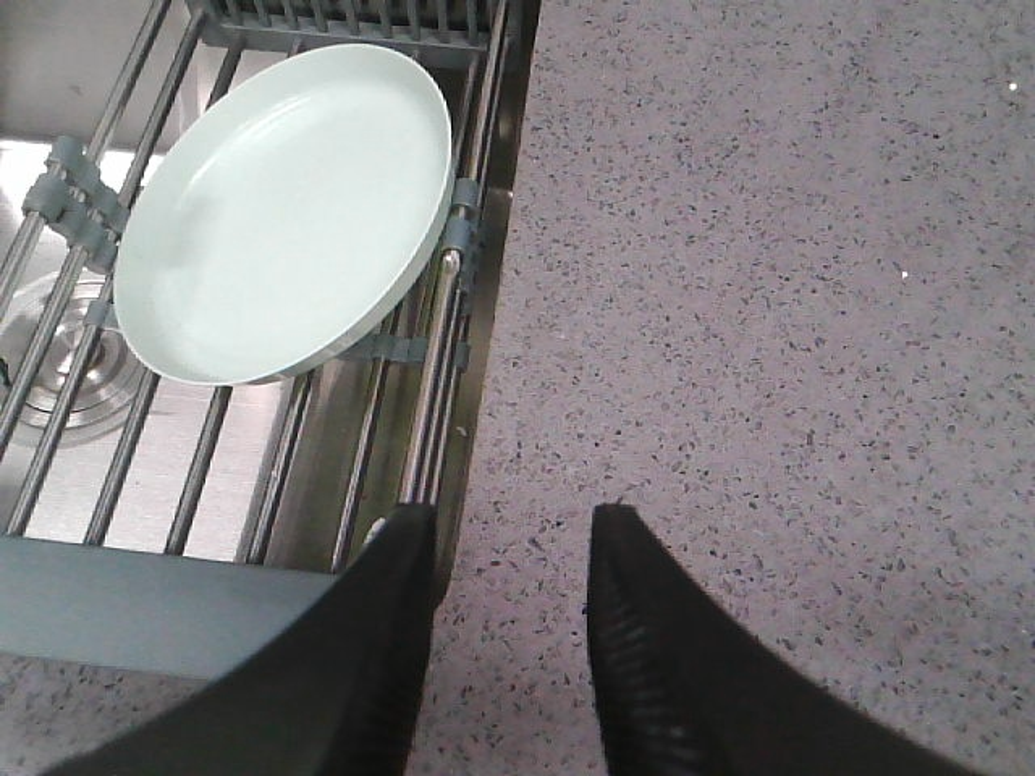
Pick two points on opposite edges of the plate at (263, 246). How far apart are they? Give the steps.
Physical size ~ 17.8 cm
Opposite edges: (150, 367), (427, 73)
Size in pixels = sqrt((427 - 150)**2 + (367 - 73)**2) = 404 px
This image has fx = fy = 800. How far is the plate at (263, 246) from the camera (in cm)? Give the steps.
Distance from the camera = focal length * physical size / size in pixels = 800 * 17.8 / 404 = 35.2 cm
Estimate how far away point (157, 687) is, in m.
0.27
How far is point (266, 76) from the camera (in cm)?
40.8
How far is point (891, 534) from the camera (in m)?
0.28
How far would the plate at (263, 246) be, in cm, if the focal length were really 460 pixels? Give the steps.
Distance from the camera = focal length * physical size / size in pixels = 460 * 17.8 / 404 = 20.3 cm
